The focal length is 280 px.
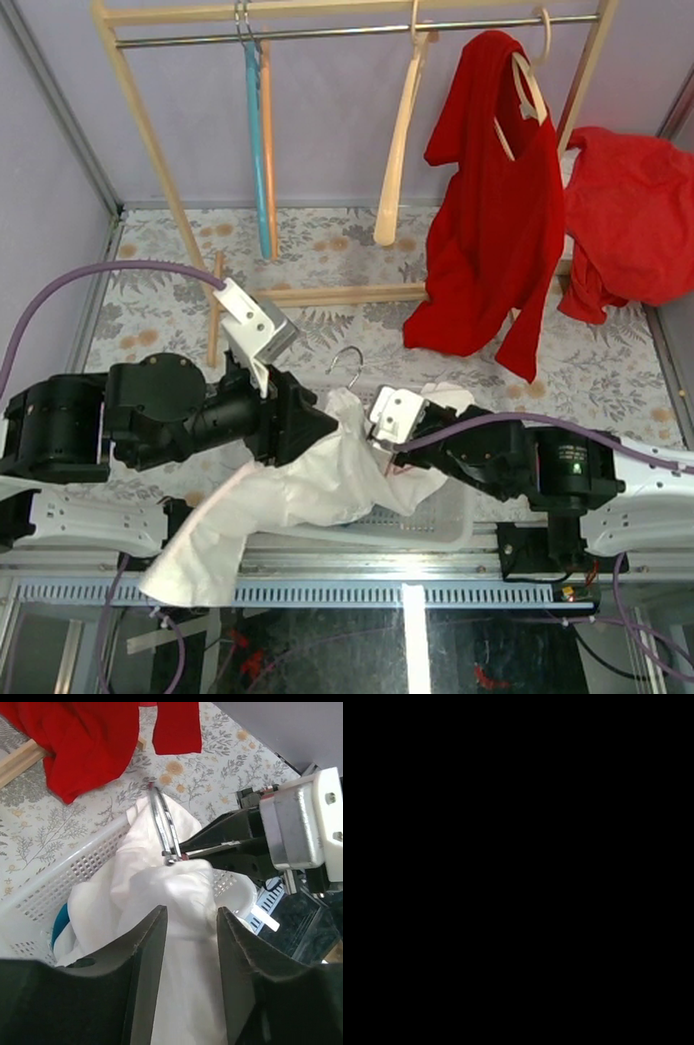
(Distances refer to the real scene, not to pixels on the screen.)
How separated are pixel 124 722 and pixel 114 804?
15.9 centimetres

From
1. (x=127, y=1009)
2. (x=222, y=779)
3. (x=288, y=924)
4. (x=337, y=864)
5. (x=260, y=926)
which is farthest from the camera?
(x=288, y=924)

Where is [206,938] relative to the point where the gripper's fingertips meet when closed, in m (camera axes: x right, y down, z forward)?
(0.011, 0.017, 0.009)

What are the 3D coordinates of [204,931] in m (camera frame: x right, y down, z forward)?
(0.019, 0.033, 0.157)

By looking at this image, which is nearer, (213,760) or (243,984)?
(243,984)

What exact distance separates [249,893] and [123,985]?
0.424 metres

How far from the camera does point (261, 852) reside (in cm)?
19.5

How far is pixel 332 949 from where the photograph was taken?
1.134 metres

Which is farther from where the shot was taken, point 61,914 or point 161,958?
point 61,914

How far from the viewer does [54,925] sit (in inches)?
18.54

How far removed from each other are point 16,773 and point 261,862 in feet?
1.815

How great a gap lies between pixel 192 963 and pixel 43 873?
335mm

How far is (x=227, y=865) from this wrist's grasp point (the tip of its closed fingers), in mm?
96

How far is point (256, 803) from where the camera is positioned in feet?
0.648

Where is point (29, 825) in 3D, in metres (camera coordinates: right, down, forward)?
(-0.269, -0.091, 0.548)

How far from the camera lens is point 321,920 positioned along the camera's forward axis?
115.9 cm

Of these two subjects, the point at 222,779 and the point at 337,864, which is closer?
the point at 337,864

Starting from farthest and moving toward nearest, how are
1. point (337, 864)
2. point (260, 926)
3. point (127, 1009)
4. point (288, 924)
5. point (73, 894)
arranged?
point (288, 924)
point (260, 926)
point (73, 894)
point (337, 864)
point (127, 1009)

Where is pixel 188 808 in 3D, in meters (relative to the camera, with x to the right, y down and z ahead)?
(0.038, -0.144, 0.622)

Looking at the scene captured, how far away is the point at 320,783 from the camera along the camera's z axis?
0.129 meters

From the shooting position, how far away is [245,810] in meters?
0.189

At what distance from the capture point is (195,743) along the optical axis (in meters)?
0.464

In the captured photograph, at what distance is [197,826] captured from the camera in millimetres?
490

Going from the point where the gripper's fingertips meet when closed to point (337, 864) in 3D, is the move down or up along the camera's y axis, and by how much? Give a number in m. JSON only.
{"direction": "up", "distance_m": 0.025}

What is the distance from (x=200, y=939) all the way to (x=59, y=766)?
0.517m

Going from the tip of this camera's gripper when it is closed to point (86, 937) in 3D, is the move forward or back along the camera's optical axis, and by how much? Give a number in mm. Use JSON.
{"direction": "forward", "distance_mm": 261}

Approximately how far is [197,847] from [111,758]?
40.0cm
